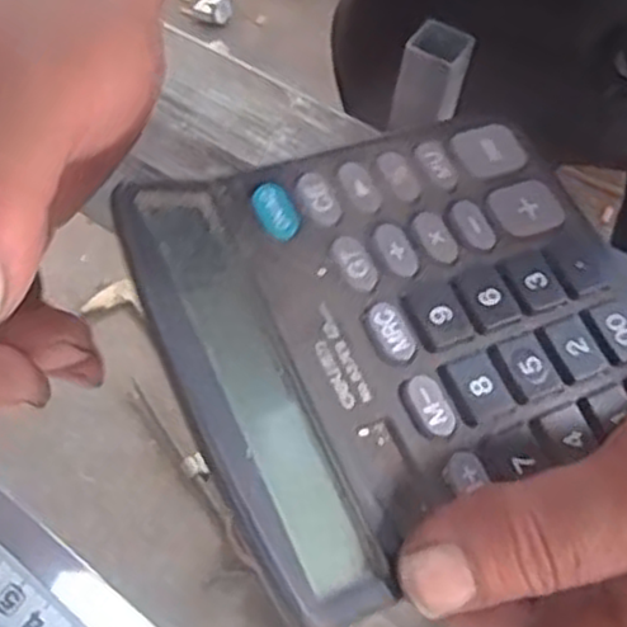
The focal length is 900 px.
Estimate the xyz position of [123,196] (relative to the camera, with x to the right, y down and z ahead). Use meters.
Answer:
(-0.048, -0.029, 0.221)

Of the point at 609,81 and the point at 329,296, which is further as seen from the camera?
the point at 609,81

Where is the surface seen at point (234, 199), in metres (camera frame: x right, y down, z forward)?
(-0.022, -0.031, 0.244)

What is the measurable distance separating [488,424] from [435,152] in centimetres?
8.4

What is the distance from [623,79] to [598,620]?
1.160 ft

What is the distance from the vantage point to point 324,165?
0.26 m

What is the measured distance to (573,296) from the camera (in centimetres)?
26.5

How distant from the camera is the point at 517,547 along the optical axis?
7.84 inches

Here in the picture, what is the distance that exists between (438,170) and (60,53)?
120 mm

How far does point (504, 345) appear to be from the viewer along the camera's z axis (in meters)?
0.25

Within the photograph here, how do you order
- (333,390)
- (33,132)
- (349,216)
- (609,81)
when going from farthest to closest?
1. (609,81)
2. (349,216)
3. (333,390)
4. (33,132)

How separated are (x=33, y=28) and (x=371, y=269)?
107mm

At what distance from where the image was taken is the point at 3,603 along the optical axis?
255 millimetres

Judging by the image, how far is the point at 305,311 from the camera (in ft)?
0.77

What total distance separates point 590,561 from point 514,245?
0.10 m

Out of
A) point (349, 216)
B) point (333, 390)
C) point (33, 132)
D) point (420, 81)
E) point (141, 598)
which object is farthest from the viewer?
point (141, 598)

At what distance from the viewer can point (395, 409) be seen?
0.762 feet

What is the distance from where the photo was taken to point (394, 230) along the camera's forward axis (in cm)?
25.4

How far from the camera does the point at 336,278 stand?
0.796 ft

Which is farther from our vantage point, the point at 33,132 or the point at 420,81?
the point at 420,81

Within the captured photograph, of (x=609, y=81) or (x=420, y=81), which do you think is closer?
(x=420, y=81)

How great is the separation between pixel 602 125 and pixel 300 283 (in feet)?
1.05

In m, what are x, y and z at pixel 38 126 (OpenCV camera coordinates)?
(-0.062, -0.042, 0.196)
